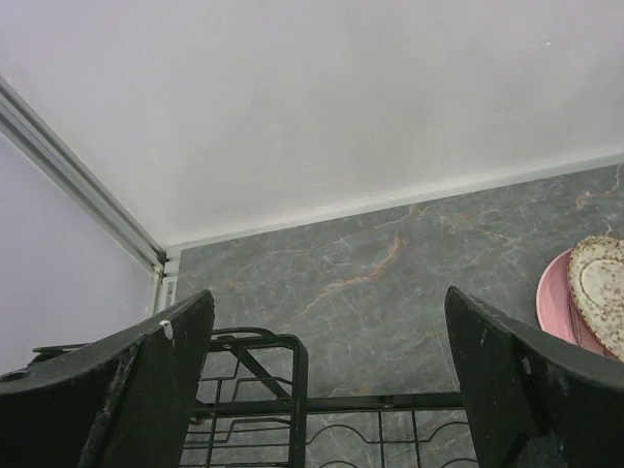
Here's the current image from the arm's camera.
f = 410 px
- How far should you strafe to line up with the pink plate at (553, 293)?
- Close to 26.1 centimetres to the right.
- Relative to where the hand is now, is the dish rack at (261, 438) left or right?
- Hmm, left.
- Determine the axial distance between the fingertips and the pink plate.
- About 18.0 centimetres.
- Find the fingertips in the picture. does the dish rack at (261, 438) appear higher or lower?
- The dish rack at (261, 438) is lower in the picture.
